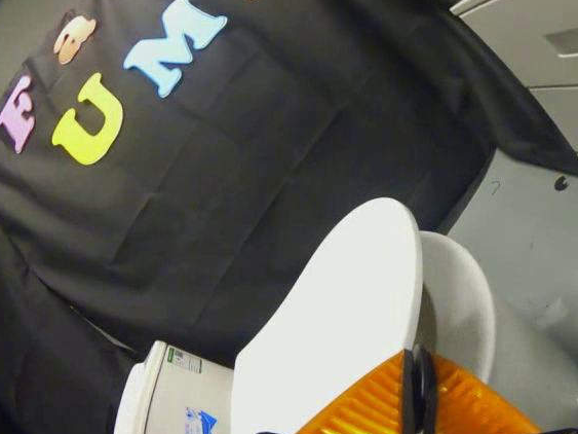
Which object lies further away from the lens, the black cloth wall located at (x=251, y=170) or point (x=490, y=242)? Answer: the black cloth wall located at (x=251, y=170)
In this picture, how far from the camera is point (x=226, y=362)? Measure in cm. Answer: 121.3 centimetres
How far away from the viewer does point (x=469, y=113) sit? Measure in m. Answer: 0.979 metres
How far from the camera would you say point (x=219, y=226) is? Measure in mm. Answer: 1131 millimetres
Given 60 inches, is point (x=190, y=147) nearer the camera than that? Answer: yes
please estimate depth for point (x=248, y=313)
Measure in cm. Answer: 118.7 centimetres
